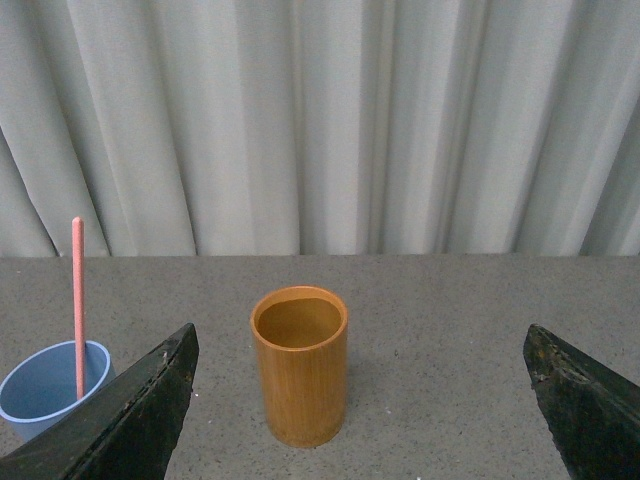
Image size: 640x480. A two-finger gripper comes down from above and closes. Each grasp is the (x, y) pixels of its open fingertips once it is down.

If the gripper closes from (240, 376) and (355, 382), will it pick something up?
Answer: No

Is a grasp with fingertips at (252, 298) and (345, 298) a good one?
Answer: No

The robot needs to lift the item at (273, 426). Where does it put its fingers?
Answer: [[247, 341], [352, 335]]

